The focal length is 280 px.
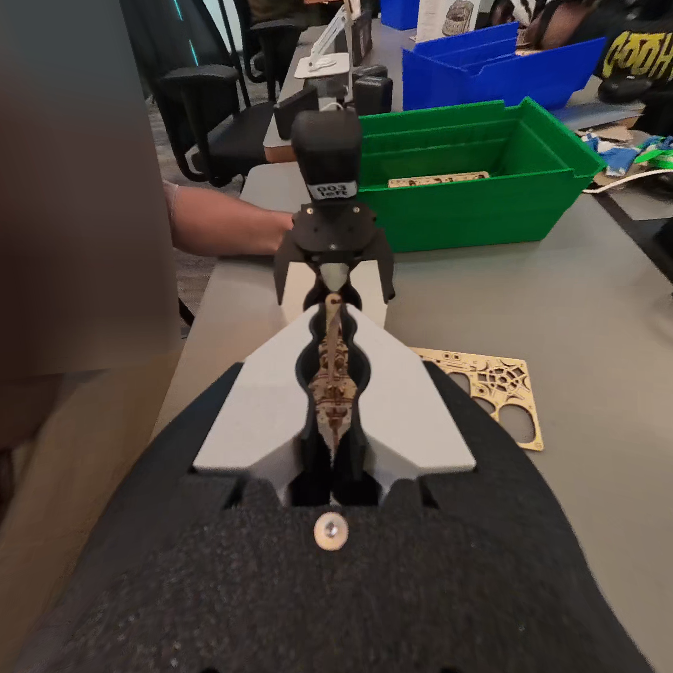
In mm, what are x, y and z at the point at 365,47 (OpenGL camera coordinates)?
(91, 918, -897)

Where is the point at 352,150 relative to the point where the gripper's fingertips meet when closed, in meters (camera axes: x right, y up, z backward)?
(0.011, 0.102, -0.026)

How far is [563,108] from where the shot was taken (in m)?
0.546

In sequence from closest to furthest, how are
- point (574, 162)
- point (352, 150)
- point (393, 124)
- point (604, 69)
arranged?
1. point (352, 150)
2. point (574, 162)
3. point (393, 124)
4. point (604, 69)

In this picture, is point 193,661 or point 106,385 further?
point 106,385

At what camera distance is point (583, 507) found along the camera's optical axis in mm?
218

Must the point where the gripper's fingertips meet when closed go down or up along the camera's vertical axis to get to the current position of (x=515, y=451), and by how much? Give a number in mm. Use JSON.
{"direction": "down", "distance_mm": 42}

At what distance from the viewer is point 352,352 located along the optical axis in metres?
0.105

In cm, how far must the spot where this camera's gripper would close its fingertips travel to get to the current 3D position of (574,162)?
39.2

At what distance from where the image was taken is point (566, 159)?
1.153ft

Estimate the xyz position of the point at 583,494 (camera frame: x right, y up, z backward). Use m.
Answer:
(0.195, -0.124, -0.223)

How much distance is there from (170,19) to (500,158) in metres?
1.239

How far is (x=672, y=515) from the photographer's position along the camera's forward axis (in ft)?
0.691

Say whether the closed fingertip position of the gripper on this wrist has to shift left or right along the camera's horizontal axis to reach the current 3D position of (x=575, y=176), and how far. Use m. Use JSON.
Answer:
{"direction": "right", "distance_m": 0.261}

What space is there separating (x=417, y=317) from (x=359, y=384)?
0.253 m

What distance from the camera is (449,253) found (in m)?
0.392

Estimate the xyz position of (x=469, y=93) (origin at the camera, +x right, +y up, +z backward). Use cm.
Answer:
(22.7, 41.5, -48.1)

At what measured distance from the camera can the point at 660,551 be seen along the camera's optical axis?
0.656ft

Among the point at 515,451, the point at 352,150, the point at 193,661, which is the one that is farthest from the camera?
the point at 352,150

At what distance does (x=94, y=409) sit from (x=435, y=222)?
1.665ft

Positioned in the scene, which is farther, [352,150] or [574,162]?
[574,162]

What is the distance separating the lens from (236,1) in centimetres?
148.2

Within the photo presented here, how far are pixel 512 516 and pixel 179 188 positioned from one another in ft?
1.676

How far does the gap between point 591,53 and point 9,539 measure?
42.25 inches

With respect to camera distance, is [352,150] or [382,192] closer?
[352,150]

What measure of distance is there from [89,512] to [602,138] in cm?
88.0

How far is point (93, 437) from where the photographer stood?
0.354 metres
